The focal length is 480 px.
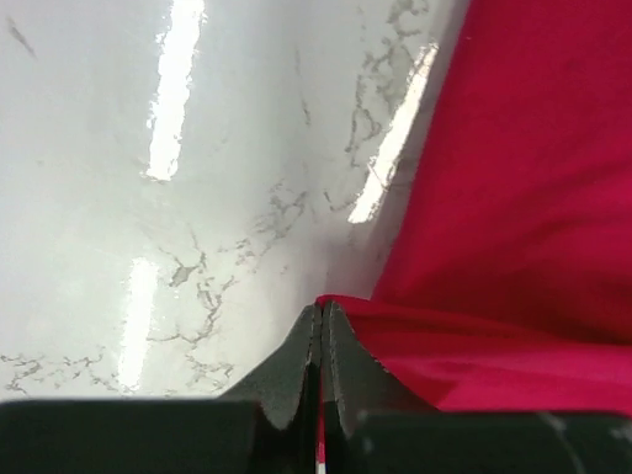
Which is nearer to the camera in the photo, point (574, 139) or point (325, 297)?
point (574, 139)

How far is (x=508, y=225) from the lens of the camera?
158 mm

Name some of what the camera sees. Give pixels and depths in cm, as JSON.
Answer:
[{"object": "red cloth", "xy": [542, 203], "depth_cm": 15.3}]

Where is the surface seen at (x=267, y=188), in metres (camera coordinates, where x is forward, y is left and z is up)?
(0.151, 0.015, 0.015)

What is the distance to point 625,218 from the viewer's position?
0.516ft

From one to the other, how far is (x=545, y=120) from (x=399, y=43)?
0.157ft

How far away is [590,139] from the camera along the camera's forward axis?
0.462ft

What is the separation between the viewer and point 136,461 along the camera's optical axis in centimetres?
3.1

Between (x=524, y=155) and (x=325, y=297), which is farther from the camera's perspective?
(x=325, y=297)

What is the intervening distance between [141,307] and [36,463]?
15.5cm

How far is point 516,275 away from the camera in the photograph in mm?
170

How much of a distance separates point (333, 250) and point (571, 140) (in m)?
0.08

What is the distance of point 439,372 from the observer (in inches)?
7.48

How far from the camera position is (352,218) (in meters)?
0.16

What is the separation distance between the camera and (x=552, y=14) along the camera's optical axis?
0.12 meters

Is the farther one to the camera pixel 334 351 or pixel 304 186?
pixel 304 186

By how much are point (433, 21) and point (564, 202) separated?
0.07 m

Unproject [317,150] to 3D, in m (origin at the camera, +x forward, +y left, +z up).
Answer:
(0.145, 0.000, 0.025)
